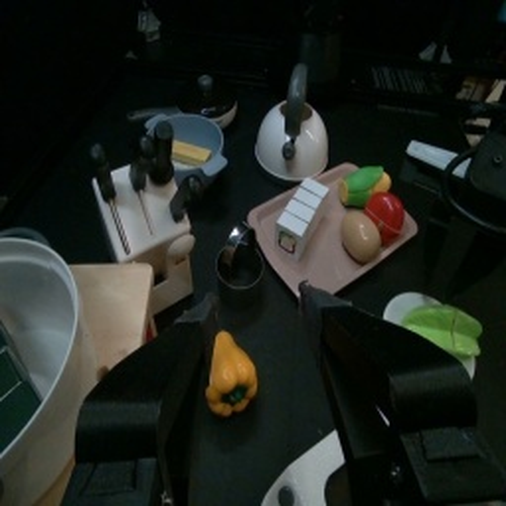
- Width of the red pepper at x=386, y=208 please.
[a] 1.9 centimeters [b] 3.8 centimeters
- [b]
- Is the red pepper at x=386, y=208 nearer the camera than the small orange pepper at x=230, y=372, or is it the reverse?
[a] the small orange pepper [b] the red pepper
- [a]
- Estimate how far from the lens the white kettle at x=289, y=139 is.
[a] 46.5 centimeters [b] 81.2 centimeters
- [a]
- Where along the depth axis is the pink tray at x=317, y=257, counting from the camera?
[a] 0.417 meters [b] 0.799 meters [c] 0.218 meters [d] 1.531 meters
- [a]
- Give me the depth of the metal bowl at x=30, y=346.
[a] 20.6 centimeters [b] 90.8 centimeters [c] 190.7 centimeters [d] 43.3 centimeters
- [a]
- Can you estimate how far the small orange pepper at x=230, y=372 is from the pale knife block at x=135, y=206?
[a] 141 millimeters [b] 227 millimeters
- [a]
